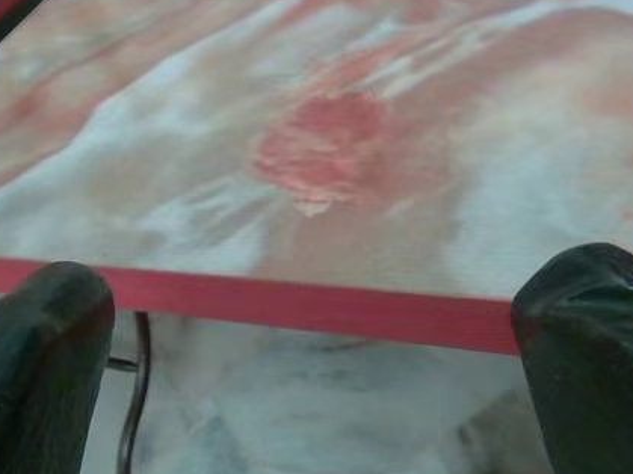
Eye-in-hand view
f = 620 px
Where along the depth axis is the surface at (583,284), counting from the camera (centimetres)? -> 9.2
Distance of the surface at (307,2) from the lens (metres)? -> 0.221
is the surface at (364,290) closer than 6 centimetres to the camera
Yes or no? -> No
